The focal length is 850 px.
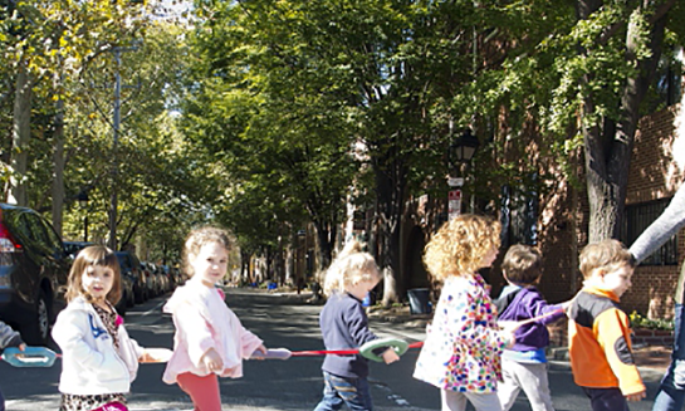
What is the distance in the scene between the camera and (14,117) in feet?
61.2

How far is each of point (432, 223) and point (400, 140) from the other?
10129mm

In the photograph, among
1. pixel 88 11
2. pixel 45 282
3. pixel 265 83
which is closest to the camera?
pixel 45 282

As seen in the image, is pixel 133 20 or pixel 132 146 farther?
pixel 132 146

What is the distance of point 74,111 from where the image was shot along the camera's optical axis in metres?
32.9

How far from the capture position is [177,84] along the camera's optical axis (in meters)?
40.3

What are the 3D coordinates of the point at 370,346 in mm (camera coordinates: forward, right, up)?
(4903, 157, -811)

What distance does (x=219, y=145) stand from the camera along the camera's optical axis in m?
29.4

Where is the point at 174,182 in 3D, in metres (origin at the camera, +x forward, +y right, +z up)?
(38.62, -7.75, 1.05)

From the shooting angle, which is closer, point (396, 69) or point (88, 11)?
point (88, 11)

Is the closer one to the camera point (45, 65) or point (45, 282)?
point (45, 282)

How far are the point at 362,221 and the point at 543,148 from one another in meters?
23.8

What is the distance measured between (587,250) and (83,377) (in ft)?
9.30

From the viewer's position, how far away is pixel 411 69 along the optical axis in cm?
2112

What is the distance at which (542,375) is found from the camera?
18.8ft

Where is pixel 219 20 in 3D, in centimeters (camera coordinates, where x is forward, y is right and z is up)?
(2295, -334, 498)

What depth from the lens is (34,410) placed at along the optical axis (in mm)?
6584

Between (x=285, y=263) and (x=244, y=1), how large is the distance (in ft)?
190

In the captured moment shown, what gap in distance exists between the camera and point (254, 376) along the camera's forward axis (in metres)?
9.08

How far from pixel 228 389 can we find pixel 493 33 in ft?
57.8

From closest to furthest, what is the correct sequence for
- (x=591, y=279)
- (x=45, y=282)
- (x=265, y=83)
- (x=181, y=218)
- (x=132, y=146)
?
1. (x=591, y=279)
2. (x=45, y=282)
3. (x=265, y=83)
4. (x=132, y=146)
5. (x=181, y=218)

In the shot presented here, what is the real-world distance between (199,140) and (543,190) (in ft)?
41.5

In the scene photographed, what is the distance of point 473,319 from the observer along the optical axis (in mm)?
4836
